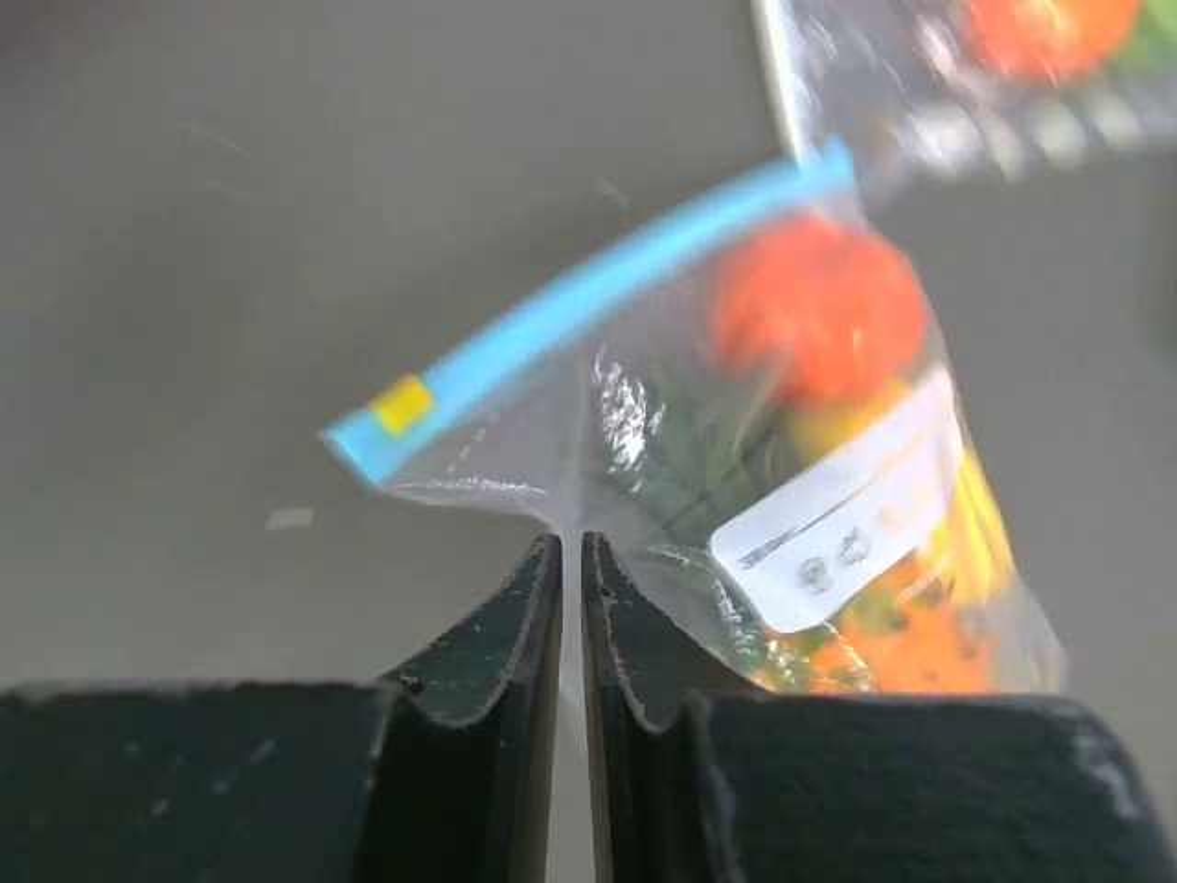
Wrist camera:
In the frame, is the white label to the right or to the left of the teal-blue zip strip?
right
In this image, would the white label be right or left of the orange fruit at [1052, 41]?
left
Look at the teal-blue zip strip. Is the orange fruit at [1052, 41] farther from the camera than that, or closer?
farther
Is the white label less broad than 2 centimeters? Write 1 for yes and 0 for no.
0
